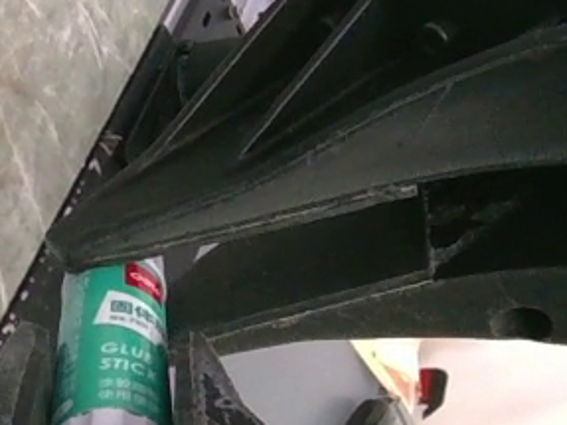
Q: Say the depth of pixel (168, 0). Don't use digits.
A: Six hundred six millimetres.
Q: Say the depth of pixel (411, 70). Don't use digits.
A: One hundred sixty-four millimetres.
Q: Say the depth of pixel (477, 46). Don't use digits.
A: One hundred fifty-three millimetres.
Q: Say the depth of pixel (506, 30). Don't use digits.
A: One hundred forty-seven millimetres.
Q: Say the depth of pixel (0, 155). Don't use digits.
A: Four hundred forty-one millimetres.
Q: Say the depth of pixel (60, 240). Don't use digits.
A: One hundred fifty-nine millimetres.
